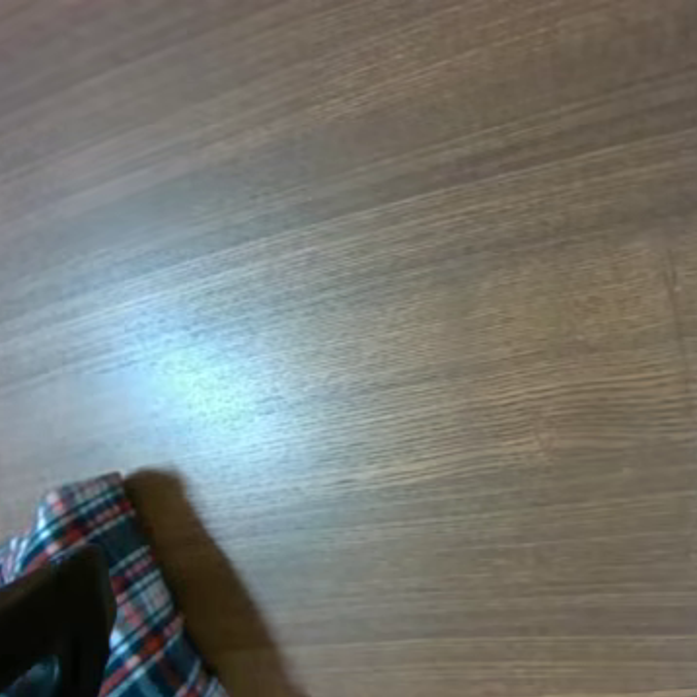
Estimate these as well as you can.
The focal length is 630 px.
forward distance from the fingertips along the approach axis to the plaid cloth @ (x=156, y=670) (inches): 6.5
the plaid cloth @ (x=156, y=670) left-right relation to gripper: left
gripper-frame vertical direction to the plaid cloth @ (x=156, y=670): down
